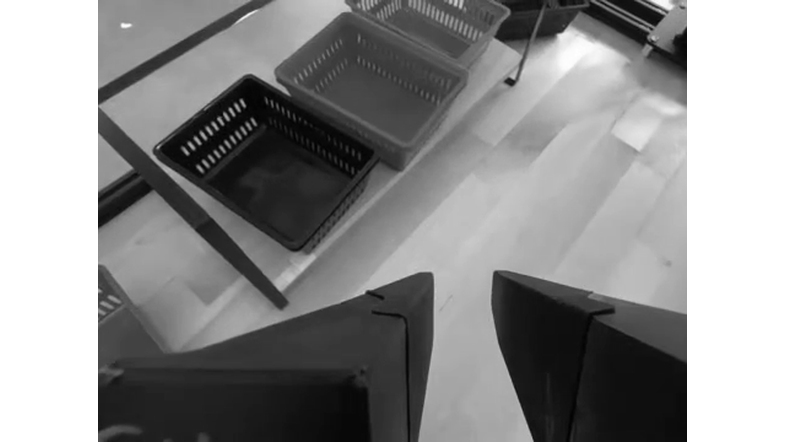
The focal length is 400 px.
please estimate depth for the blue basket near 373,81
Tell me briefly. Around 0.454 metres.
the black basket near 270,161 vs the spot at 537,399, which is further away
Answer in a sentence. The black basket near 270,161 is further.
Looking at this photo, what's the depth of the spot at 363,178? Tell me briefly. Around 0.354 metres.
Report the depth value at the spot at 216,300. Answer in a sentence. Its depth is about 0.400 metres.
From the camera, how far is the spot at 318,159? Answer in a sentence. The spot at 318,159 sits about 0.421 metres away.
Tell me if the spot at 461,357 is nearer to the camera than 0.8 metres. Yep.
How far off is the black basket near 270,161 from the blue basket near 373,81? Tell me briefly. Estimated: 0.146 metres.
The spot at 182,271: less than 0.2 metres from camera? Nope.
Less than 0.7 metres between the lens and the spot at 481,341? Yep.
